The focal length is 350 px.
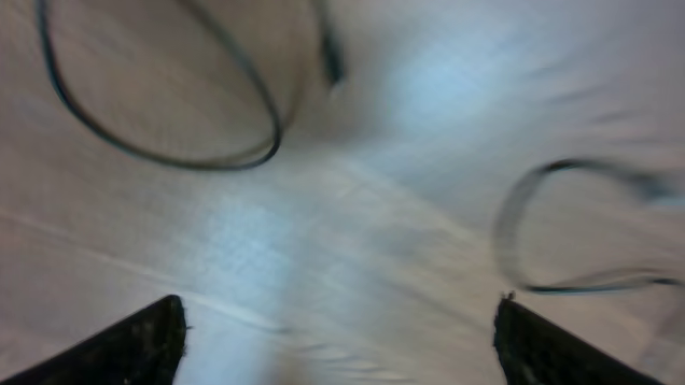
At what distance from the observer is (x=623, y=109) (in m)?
0.245

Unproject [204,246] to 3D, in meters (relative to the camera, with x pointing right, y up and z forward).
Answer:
(-0.111, -0.044, 0.282)

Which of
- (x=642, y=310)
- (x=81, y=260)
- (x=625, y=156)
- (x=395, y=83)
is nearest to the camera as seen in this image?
(x=395, y=83)

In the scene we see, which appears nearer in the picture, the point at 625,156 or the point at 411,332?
the point at 625,156

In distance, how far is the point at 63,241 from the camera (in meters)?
0.278

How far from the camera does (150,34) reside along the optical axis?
223 millimetres

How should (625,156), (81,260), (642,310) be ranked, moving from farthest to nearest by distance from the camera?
(642,310) > (81,260) > (625,156)

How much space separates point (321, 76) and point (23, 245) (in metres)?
0.273

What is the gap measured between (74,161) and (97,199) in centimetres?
3.1

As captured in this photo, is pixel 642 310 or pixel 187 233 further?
pixel 642 310

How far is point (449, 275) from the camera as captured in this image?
297 mm

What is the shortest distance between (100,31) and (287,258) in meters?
0.202

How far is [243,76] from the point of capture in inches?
9.19

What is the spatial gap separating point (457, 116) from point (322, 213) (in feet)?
0.400

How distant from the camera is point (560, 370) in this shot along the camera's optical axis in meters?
0.070

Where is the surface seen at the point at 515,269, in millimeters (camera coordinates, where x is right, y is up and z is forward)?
(147, -66, 296)

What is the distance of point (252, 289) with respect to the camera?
0.980 ft

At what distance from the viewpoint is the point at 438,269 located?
0.294 meters

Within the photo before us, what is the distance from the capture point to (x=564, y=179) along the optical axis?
0.265 metres

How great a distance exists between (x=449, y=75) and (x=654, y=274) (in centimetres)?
25.9

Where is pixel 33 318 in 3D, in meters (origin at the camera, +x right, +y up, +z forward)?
(-0.271, -0.111, 0.307)

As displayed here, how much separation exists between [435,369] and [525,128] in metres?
0.240

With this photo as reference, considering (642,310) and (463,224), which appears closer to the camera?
(463,224)
